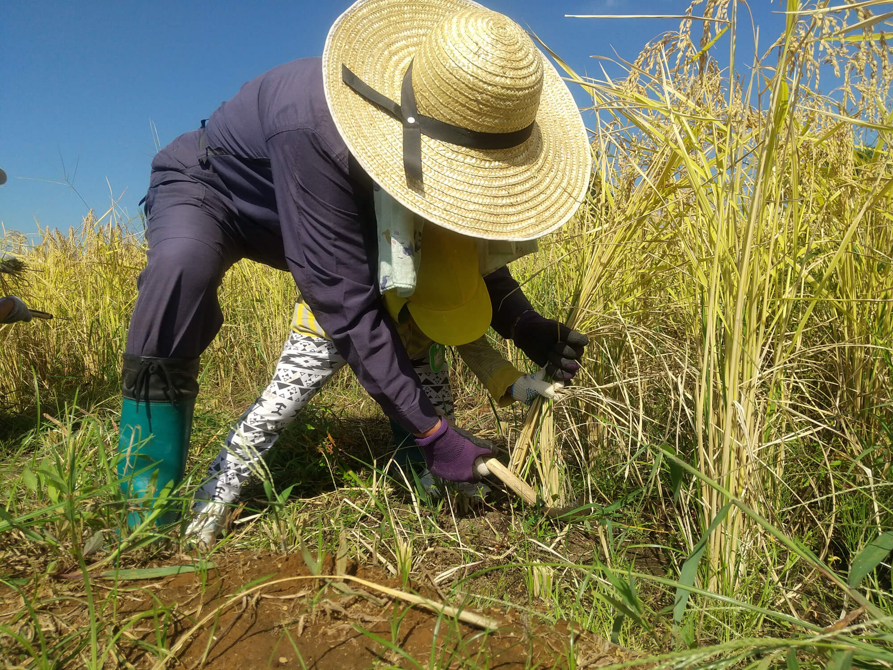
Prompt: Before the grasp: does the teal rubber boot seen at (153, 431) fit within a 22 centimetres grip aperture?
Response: yes

